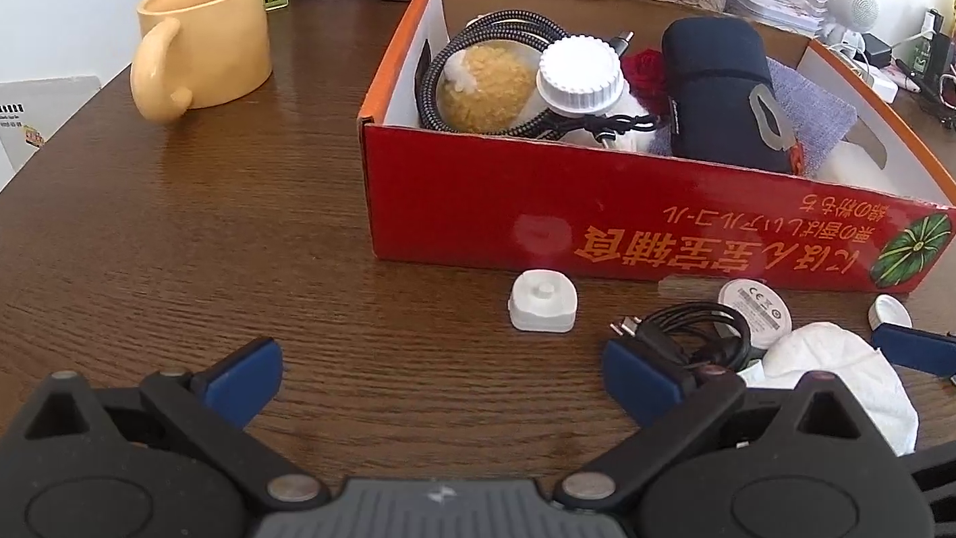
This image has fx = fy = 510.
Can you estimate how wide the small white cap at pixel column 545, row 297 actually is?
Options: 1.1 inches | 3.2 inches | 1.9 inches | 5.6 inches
1.1 inches
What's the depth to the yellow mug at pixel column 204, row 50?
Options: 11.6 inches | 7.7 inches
11.6 inches
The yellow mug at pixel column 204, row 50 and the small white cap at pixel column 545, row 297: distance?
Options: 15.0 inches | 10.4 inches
10.4 inches
